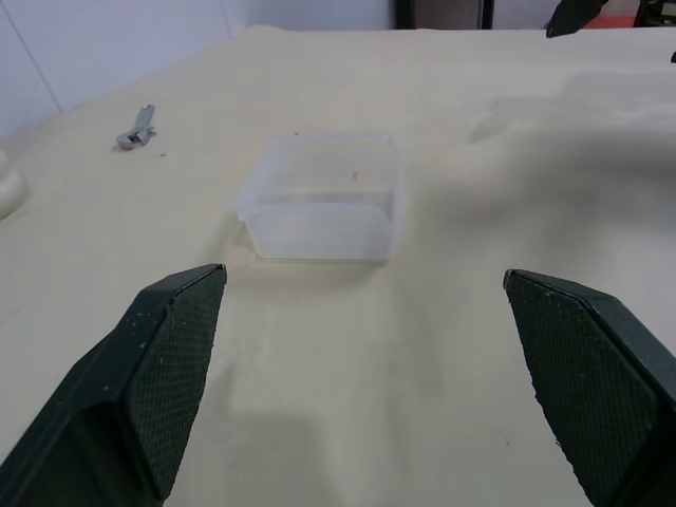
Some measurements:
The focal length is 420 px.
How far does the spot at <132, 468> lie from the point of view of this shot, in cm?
Roughly 6.3cm.
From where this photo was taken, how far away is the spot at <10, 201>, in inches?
Close to 14.8in.
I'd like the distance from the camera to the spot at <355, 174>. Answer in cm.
About 33.4cm from the camera.
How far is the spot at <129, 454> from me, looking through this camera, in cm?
Somewhere near 6.1cm.
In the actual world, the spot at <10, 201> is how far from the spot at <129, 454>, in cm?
It's about 42.0cm.
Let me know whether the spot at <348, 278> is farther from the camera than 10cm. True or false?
true
